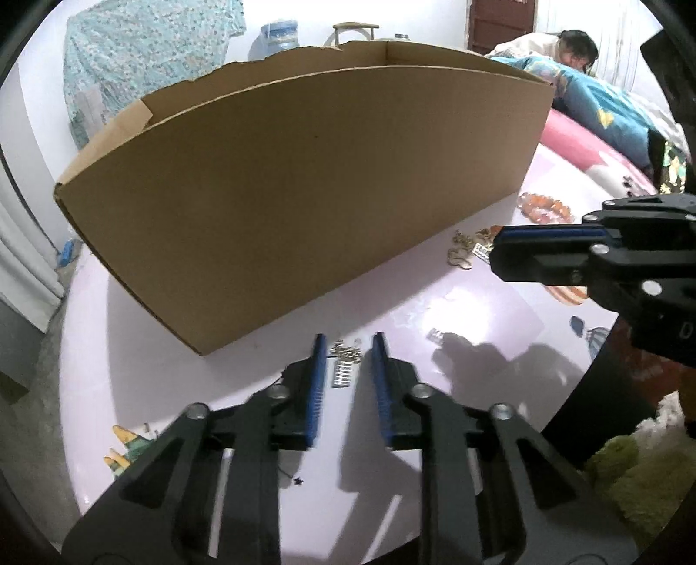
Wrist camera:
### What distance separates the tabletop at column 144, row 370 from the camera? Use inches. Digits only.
4.6

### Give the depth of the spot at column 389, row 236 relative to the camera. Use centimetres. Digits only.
14.3

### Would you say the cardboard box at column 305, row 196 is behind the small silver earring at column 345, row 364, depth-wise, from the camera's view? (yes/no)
no

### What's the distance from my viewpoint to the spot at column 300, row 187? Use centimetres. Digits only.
8.8

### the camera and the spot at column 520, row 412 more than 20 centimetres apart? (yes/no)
no

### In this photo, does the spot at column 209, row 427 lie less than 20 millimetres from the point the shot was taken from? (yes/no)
no

